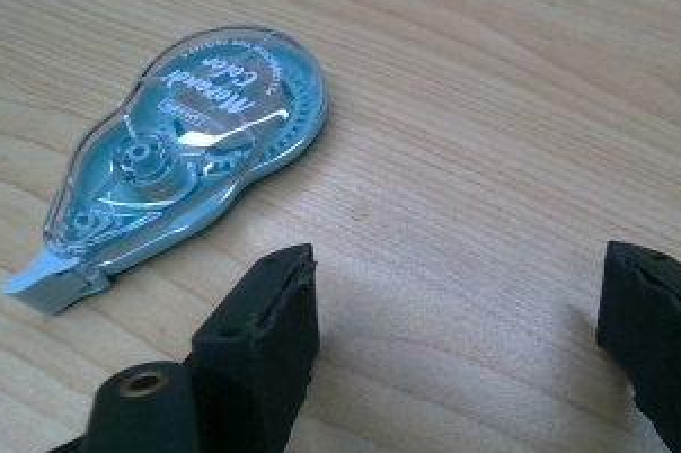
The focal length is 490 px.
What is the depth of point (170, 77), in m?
0.131
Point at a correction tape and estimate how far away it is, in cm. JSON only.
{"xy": [215, 120], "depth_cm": 12.5}
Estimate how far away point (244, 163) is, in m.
0.122
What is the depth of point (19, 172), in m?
0.131
